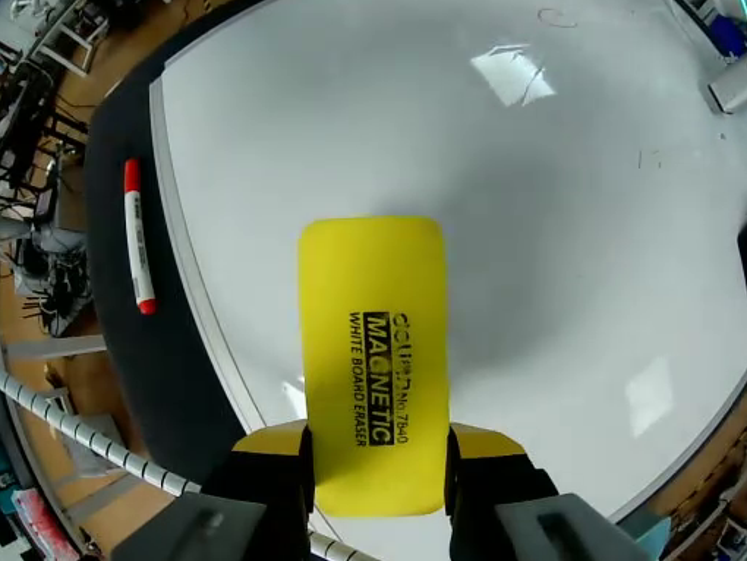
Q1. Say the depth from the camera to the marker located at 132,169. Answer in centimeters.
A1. 19.2 cm.

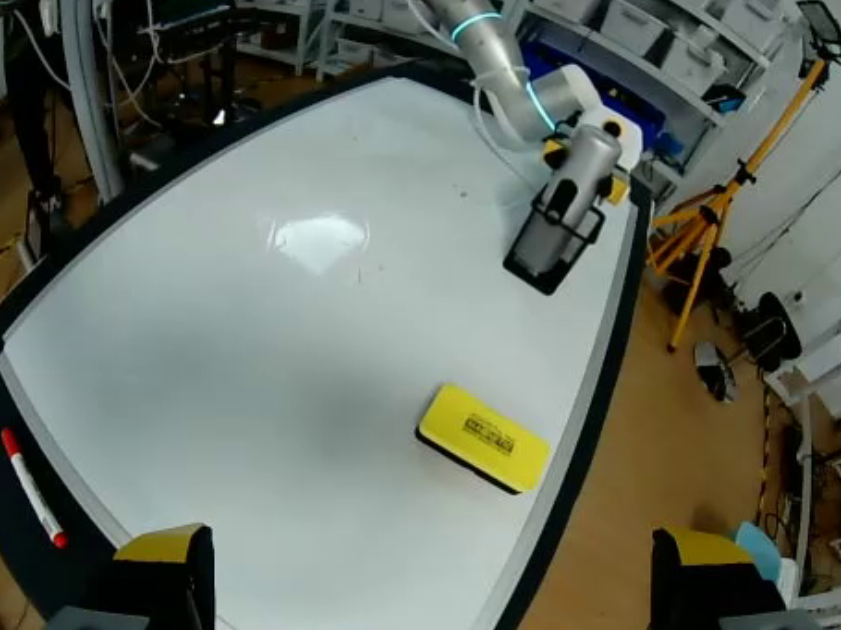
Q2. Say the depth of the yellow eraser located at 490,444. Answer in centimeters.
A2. 31.2 cm.

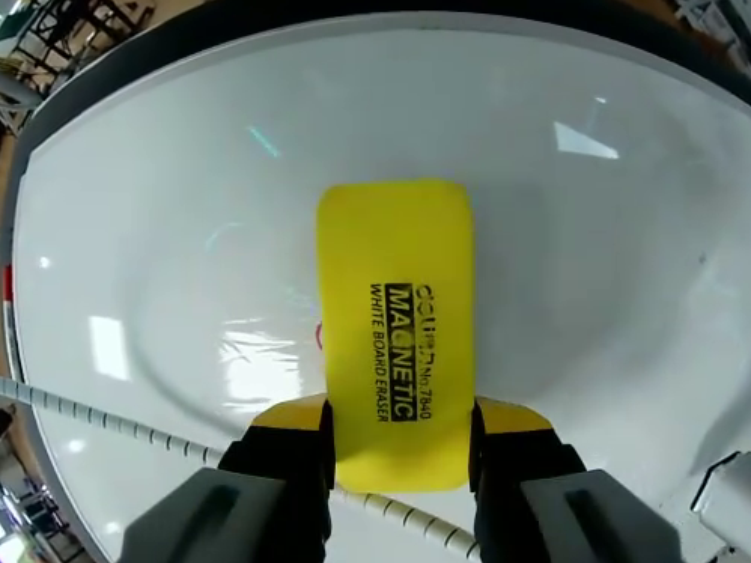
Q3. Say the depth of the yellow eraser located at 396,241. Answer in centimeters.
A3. 9.2 cm.

